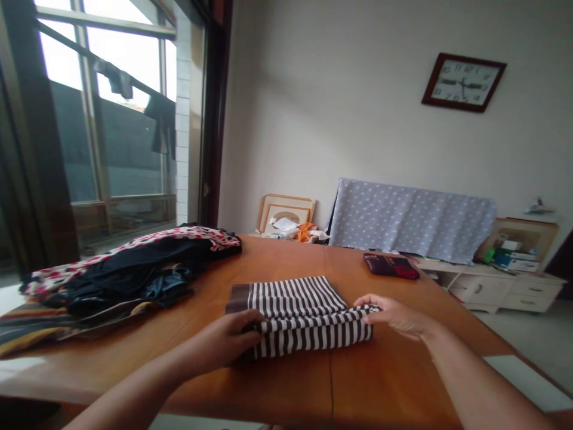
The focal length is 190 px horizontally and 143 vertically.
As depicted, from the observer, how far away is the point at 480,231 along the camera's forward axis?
137.4 cm

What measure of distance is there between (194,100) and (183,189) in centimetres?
78.4

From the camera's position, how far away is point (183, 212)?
1.722m

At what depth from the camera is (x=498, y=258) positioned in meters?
1.502

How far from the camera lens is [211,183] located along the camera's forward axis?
5.223ft

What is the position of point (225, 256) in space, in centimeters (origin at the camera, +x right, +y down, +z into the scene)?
(-23.4, 22.1, 80.0)

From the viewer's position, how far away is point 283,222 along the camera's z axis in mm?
1758

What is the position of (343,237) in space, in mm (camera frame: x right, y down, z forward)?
(486, 252, 1536)

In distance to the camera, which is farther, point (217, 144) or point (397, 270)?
point (217, 144)

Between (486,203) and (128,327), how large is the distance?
217.2 cm

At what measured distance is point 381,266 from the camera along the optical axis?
2.332 ft

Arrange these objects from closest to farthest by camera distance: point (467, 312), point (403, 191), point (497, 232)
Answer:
1. point (467, 312)
2. point (403, 191)
3. point (497, 232)

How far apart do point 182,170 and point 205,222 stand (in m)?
0.540

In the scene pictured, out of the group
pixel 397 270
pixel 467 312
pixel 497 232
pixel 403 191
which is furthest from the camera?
pixel 497 232

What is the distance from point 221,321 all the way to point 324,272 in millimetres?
458

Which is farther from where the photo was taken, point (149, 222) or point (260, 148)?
point (149, 222)

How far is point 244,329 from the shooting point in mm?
308

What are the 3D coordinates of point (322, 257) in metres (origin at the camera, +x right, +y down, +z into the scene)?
(0.168, 0.259, 0.847)

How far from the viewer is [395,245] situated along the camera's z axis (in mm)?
1506

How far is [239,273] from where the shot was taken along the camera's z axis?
2.116 feet

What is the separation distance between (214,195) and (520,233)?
2.975 m

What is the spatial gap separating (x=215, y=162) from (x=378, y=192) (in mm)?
1264

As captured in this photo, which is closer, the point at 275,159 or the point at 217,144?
the point at 217,144
